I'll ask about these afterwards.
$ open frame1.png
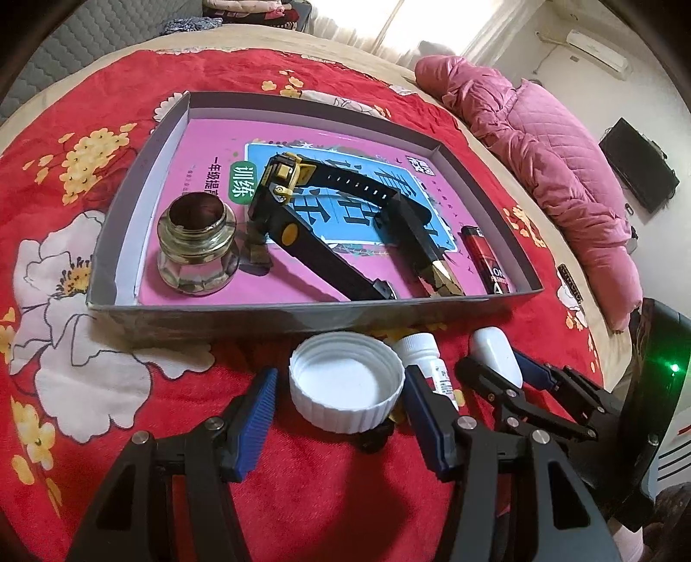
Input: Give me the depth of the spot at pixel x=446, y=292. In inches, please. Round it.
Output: The camera is 6 inches from the spot at pixel x=446, y=292.
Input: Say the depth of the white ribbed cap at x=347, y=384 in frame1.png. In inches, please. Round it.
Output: The depth is 4 inches.
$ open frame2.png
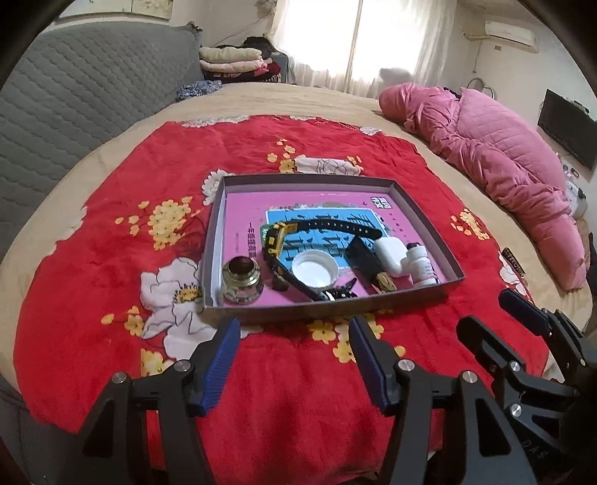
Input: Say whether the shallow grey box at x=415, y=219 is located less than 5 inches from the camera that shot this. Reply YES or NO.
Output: NO
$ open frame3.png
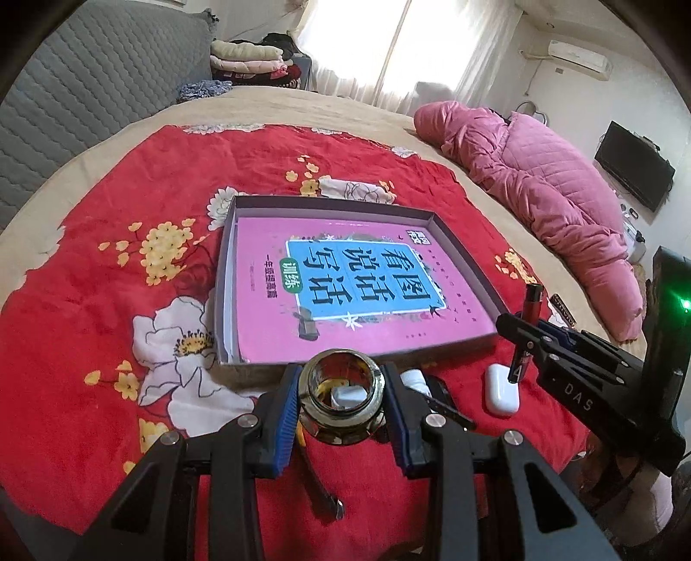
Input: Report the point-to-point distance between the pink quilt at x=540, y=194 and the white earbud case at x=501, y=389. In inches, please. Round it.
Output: I'd say 28 inches.
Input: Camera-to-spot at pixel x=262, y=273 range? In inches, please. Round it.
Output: That's 10 inches.
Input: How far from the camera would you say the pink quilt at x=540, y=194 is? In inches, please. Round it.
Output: The pink quilt at x=540, y=194 sits about 24 inches away.
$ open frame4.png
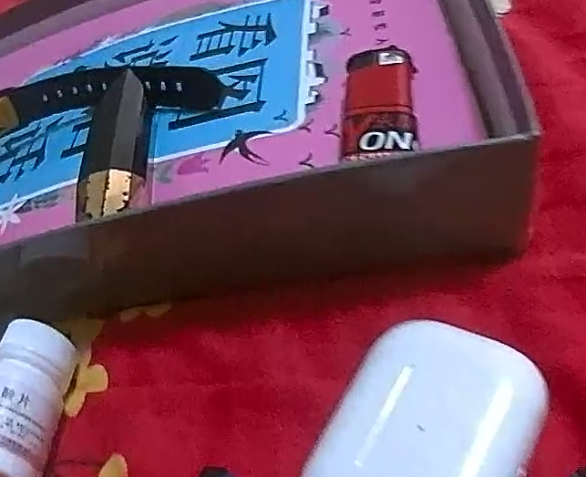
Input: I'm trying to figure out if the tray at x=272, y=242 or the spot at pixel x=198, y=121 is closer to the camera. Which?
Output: Should be the tray at x=272, y=242.
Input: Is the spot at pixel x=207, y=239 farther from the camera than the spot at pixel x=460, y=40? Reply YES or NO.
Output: NO
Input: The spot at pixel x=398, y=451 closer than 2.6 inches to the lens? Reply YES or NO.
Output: NO
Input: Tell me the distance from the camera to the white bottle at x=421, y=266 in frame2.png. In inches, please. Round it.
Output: That's 9 inches.
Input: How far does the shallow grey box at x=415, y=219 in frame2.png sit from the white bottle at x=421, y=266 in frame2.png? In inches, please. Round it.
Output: 5 inches
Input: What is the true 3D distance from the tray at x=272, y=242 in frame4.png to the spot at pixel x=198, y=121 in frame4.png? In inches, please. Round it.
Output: Best guess: 3 inches.
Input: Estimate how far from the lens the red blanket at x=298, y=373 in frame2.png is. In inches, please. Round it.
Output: It's roughly 7 inches from the lens.
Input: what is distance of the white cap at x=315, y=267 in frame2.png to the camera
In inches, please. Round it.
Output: It's roughly 10 inches from the lens.
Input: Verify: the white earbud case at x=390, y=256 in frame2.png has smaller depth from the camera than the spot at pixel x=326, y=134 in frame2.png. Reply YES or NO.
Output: YES
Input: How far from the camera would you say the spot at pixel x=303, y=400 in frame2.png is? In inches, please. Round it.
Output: It's 7 inches away.
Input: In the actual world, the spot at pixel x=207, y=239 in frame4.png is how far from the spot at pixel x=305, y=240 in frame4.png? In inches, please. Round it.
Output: 1 inch or so.
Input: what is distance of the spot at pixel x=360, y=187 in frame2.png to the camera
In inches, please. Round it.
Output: Maybe 15 inches.
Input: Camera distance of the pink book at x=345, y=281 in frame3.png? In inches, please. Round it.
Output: Close to 11 inches.
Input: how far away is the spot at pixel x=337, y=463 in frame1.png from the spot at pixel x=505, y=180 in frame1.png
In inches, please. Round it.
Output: 26 inches or so.
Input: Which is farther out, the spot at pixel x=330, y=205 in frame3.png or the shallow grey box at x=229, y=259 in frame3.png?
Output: The spot at pixel x=330, y=205 in frame3.png, by depth.
